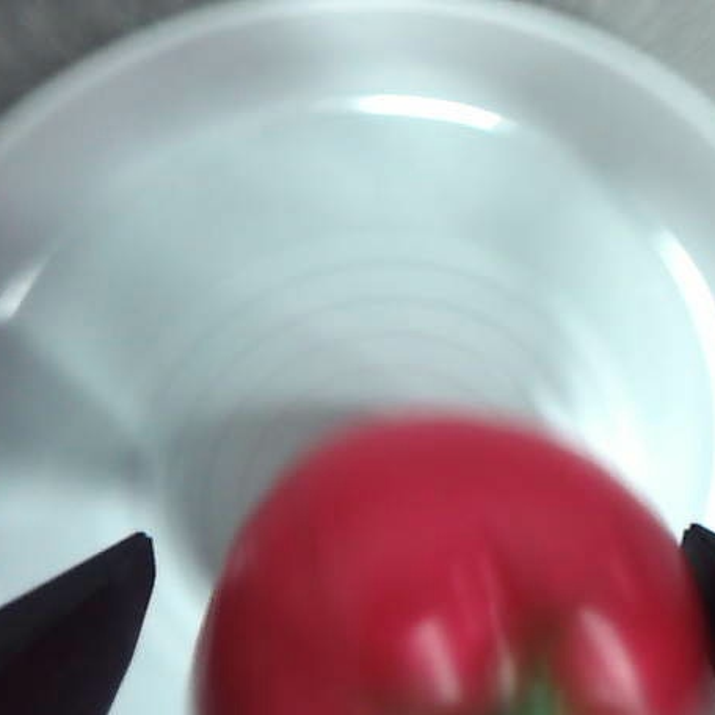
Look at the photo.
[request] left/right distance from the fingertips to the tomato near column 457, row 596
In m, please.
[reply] right by 0.004
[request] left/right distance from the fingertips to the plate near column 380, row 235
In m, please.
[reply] left by 0.009
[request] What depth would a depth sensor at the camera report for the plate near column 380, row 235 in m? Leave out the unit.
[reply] 0.134
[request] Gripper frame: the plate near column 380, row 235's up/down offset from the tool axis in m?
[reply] up by 0.049
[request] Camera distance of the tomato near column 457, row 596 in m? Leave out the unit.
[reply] 0.103
